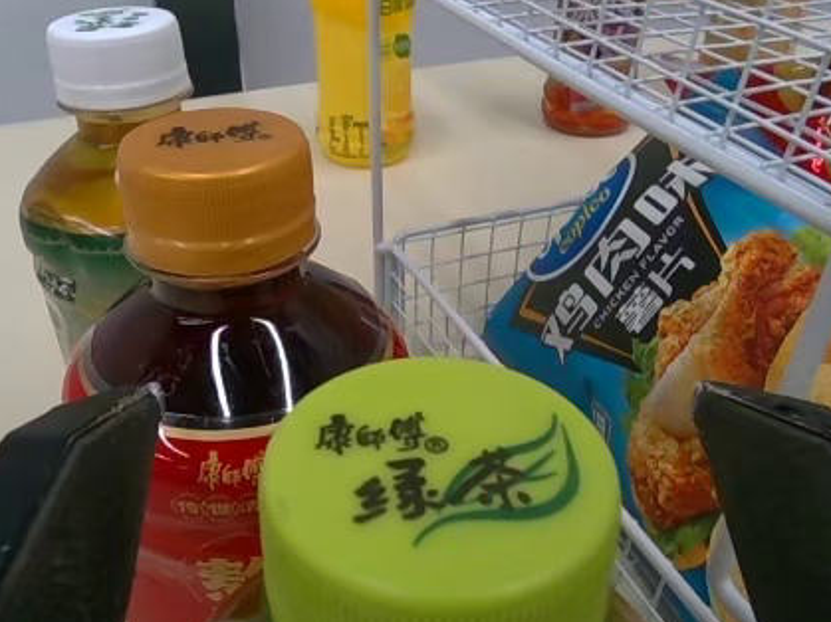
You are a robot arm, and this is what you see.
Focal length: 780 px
Is the brown cap at pixel 213,179 small enough across to fit a 2in opening?
[a] No
[b] Yes
b
Is the white cap at pixel 116,56 small enough across to fit a 2in opening?
[a] No
[b] Yes
b
From the camera's point of view, which is nearer: the white cap at pixel 116,56 or the brown cap at pixel 213,179?
[a] the white cap
[b] the brown cap
b
Please estimate how far the brown cap at pixel 213,179 lies from the white cap at pixel 116,56.
[a] 8.3in
[b] 4.9in
[c] 2.9in
[d] 14.0in
c
